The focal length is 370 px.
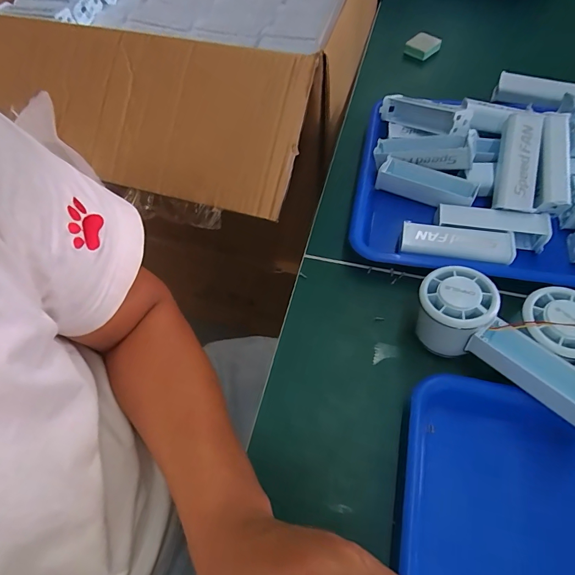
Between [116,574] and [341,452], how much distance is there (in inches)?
7.11

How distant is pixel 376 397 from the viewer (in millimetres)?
312

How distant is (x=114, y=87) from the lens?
42.5cm

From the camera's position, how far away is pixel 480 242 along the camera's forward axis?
0.35 meters

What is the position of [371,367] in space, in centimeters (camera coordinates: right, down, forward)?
(7.4, 7.1, 32.8)

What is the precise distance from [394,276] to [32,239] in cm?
29.8

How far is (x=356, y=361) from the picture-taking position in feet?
1.09

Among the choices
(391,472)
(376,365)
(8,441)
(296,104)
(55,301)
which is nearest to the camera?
(8,441)

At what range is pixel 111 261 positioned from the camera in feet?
0.88

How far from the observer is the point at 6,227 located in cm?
19.3

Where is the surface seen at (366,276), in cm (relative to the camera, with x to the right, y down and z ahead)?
(8.0, -1.1, 37.7)

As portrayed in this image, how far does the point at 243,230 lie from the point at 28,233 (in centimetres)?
56.3

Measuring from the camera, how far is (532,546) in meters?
0.28

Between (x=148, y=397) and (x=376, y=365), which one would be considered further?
(x=376, y=365)

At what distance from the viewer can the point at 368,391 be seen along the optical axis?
0.32 metres

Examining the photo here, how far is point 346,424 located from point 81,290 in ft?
0.74

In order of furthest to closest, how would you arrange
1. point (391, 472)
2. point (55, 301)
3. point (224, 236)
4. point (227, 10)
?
point (224, 236) → point (227, 10) → point (391, 472) → point (55, 301)

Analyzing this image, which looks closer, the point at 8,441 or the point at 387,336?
the point at 8,441

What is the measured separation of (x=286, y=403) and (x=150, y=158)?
31.1 cm

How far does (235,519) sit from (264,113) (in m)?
0.38

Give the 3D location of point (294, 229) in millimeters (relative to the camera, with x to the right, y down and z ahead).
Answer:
(13, -112, 717)

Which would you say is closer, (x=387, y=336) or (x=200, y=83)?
(x=387, y=336)

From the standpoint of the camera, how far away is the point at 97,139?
43.8 centimetres
